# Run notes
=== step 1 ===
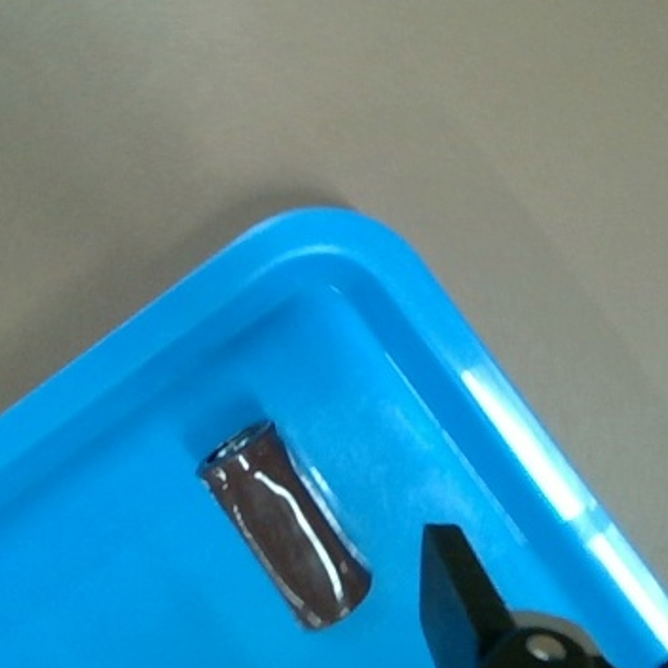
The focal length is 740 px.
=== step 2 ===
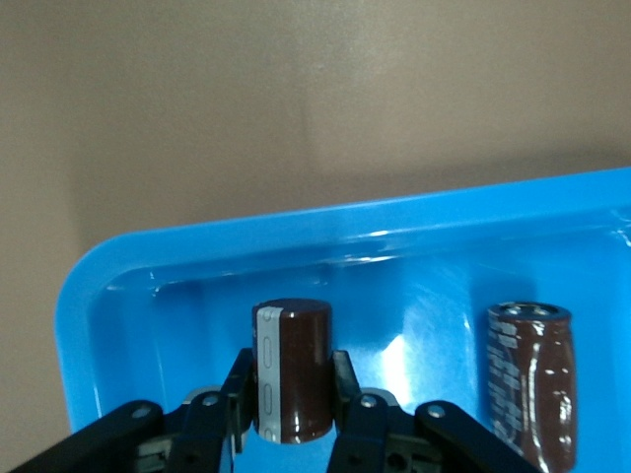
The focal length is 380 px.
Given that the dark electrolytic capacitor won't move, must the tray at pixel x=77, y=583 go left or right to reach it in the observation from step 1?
Right.
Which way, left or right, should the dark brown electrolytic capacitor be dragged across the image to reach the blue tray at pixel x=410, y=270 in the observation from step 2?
Right.
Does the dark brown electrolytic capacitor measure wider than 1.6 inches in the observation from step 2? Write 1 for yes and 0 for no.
0
